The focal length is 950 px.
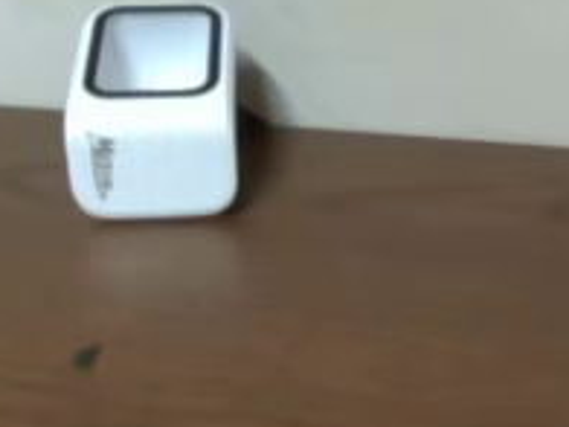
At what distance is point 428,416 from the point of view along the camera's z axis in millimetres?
370

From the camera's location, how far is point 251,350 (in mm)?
420

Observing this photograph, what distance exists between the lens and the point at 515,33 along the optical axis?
1.892ft

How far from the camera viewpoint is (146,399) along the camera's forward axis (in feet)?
1.29

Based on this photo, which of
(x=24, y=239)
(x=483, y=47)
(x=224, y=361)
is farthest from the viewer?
(x=483, y=47)

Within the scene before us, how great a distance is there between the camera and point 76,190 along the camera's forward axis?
521 mm

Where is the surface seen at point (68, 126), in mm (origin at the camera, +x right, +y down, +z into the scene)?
(-108, -44, 510)

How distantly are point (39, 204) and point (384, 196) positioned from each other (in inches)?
7.66

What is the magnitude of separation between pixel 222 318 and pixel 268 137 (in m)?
0.21

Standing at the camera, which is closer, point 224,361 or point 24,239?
point 224,361

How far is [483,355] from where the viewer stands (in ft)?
1.32

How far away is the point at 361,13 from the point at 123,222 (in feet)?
0.66

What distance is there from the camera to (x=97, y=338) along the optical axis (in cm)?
43.5

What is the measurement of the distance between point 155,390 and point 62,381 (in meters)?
0.04

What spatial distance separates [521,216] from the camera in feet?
1.70

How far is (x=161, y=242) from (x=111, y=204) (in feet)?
0.12

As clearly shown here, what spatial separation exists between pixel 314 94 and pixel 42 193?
0.18m

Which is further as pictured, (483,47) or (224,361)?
(483,47)

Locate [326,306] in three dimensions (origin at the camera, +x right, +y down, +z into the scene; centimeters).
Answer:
(2.1, 4.4, 44.5)

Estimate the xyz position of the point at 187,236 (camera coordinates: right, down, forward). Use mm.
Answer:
(-49, 13, 514)

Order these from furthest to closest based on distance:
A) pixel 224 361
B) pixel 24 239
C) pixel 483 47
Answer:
pixel 483 47, pixel 24 239, pixel 224 361

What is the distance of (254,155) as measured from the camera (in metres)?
0.60
